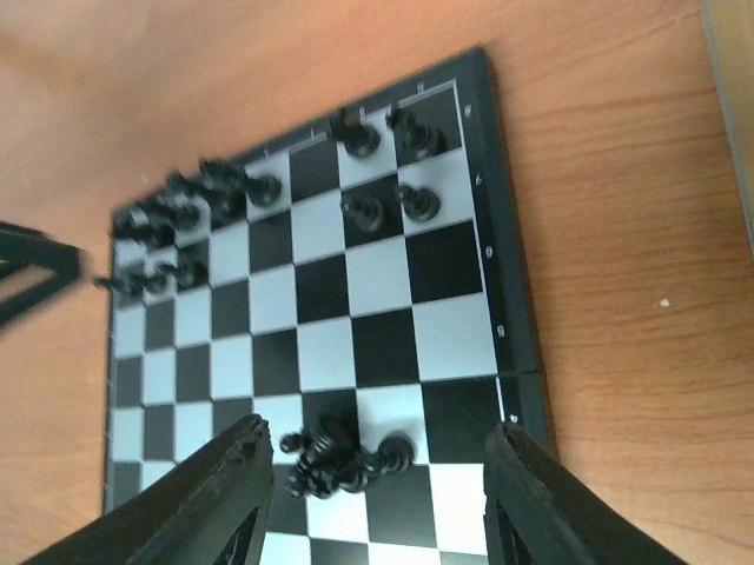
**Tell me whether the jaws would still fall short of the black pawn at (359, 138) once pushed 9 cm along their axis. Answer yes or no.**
yes

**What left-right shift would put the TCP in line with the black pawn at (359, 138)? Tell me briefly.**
Around 1.1 cm to the left.

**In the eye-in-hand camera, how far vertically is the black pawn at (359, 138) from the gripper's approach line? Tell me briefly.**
Approximately 3.3 cm up.

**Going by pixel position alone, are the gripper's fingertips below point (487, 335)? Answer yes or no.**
Yes.

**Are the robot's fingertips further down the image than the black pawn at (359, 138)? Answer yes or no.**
Yes.

